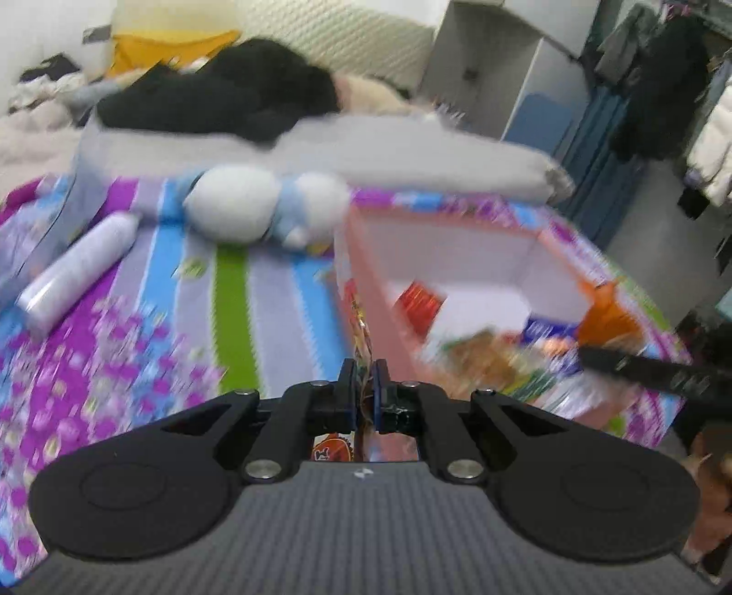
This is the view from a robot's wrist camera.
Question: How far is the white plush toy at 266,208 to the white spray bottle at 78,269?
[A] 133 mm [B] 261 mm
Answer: [B]

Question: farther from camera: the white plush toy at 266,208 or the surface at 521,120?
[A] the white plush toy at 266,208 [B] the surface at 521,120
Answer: [B]

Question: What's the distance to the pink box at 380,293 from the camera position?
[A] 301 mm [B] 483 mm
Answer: [A]

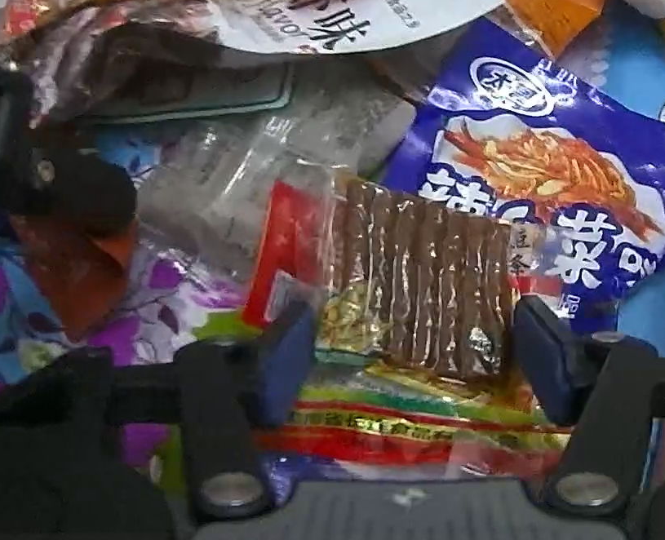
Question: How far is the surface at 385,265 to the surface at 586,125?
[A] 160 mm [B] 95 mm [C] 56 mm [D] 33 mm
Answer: [B]

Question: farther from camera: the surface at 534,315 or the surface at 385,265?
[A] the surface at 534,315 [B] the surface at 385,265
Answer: [B]

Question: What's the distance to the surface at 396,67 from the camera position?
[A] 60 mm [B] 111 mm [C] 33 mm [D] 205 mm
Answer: [D]

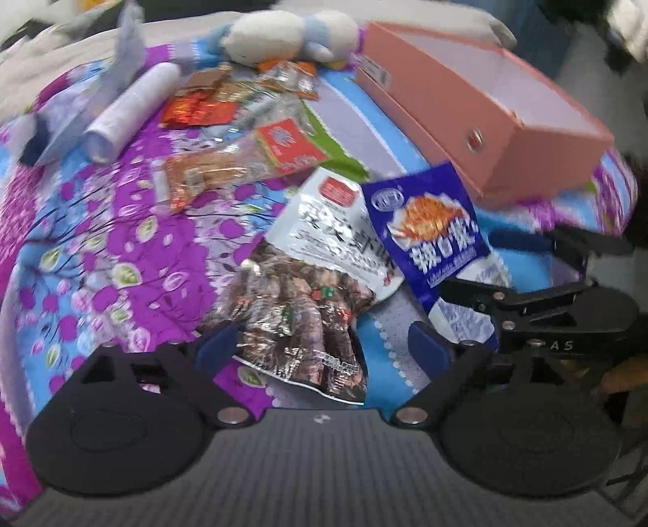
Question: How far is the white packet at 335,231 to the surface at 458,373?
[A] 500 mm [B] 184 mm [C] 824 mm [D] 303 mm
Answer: [B]

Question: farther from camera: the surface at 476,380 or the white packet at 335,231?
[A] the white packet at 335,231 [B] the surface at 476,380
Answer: [A]

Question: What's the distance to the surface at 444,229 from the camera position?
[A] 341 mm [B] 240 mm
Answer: [B]

